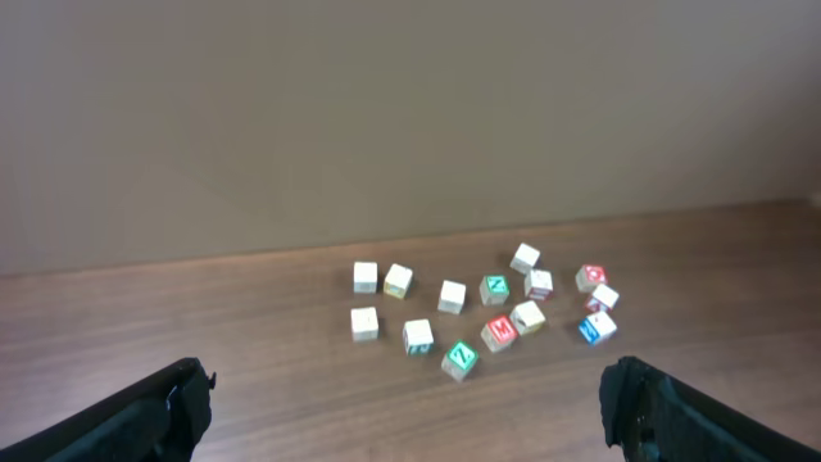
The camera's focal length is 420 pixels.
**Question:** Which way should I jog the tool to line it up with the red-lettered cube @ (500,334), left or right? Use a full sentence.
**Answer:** The side of the gripper that the red-lettered cube @ (500,334) is on is the right.

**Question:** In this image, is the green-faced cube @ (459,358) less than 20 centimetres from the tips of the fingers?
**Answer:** no

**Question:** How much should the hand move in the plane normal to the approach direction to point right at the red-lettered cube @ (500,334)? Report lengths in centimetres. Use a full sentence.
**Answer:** To center the red-lettered cube @ (500,334) on the tool axis, the gripper moves 11.2 centimetres to the right and 27.1 centimetres down.

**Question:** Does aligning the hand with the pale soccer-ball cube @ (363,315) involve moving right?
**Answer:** no

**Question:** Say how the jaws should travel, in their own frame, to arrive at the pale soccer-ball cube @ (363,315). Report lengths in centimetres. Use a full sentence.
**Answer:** In the end effector's own frame, reaching the pale soccer-ball cube @ (363,315) takes a move of 5.9 centimetres to the left, 24.6 centimetres down and 34.6 centimetres forward.

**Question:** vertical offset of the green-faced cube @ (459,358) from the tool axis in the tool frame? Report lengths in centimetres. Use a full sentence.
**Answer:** The up/down move of the end effector in its own frame that lines it up with the green-faced cube @ (459,358) is 27.8 centimetres down.

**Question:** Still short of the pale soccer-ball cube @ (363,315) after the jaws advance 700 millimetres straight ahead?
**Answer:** no

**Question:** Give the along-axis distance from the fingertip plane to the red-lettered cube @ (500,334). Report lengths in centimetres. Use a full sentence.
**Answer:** Counting only the direction the gripper points, the red-lettered cube @ (500,334) is ahead of the jaw tips by 34.1 centimetres.

